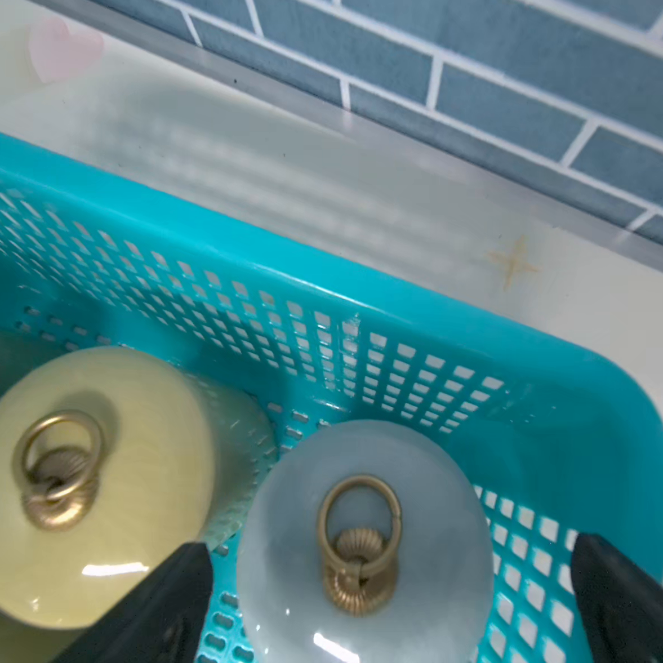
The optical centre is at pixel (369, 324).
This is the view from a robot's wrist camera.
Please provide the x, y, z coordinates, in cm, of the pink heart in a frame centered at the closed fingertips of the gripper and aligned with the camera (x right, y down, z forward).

(-23.5, -24.6, 18.5)

